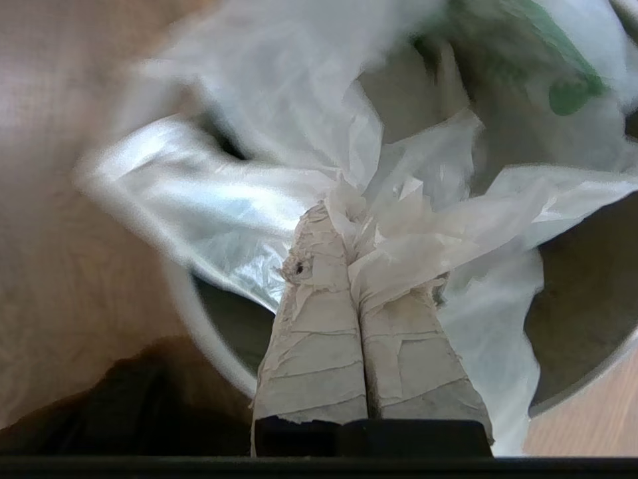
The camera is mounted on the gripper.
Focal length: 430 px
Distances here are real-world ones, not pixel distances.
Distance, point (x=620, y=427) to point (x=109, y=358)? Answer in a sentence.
A string stretched from point (x=620, y=427) to point (x=109, y=358) would measure 71.6 centimeters.
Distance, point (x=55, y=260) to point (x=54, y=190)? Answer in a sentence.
A string stretched from point (x=55, y=260) to point (x=54, y=190) would measure 8.8 centimeters.
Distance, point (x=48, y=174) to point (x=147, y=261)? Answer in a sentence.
A string stretched from point (x=48, y=174) to point (x=147, y=261) would measure 13.9 centimeters.
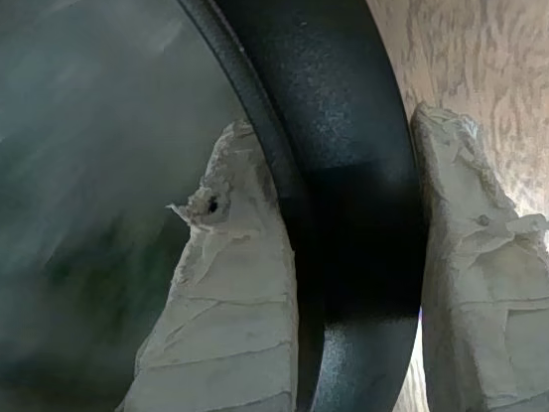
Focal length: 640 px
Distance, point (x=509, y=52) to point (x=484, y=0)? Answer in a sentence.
A string stretched from point (x=509, y=52) to point (x=484, y=0) would measure 4.3 centimeters.
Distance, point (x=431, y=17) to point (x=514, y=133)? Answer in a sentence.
A string stretched from point (x=431, y=17) to point (x=514, y=133) would measure 11.2 centimeters.
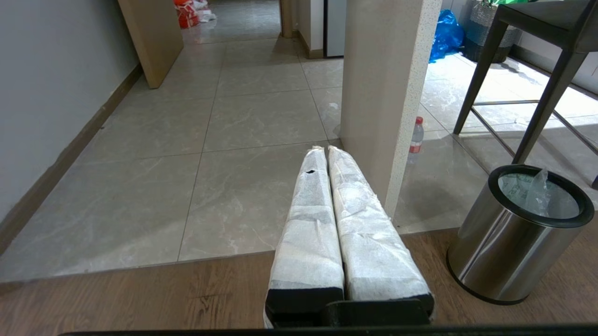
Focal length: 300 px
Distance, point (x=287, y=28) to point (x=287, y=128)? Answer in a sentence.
A string stretched from point (x=287, y=28) to point (x=287, y=128) would measure 169.3 centimeters.
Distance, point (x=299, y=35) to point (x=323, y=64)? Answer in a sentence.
A string stretched from point (x=299, y=35) to point (x=323, y=64) would measure 63.3 centimeters.
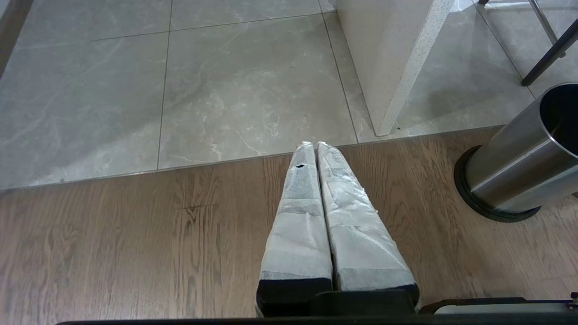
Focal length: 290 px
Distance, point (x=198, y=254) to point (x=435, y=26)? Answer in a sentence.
A string stretched from point (x=198, y=254) to point (x=435, y=26) would measure 74.2 centimeters.
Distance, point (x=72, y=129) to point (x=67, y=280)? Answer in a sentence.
A string stretched from point (x=72, y=129) to point (x=67, y=280) would measure 47.8 centimeters.
